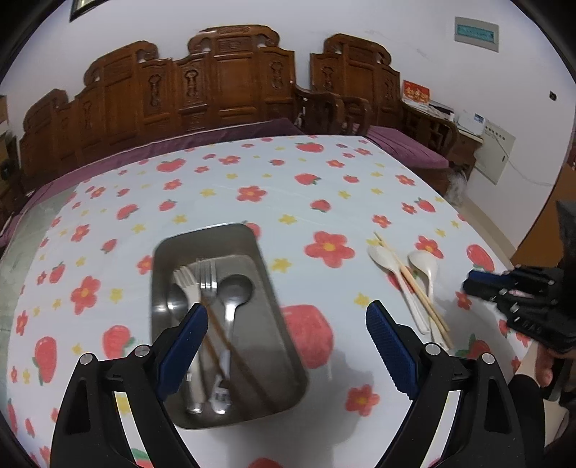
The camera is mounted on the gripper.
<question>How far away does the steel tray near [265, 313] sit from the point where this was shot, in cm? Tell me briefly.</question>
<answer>23.7 centimetres.</answer>
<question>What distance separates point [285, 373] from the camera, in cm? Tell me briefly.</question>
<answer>19.2 centimetres or so.</answer>
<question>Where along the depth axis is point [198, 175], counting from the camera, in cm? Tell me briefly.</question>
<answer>Looks like 45.2 centimetres.</answer>
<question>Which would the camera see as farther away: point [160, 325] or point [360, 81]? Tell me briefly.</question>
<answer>Point [360, 81].</answer>
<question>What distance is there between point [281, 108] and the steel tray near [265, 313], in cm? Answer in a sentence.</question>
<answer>It comes to 123.2 centimetres.</answer>
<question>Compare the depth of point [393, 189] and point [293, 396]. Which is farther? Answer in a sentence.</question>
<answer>Point [393, 189] is further away.</answer>
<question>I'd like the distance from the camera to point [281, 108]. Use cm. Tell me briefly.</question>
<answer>Roughly 111.3 centimetres.</answer>
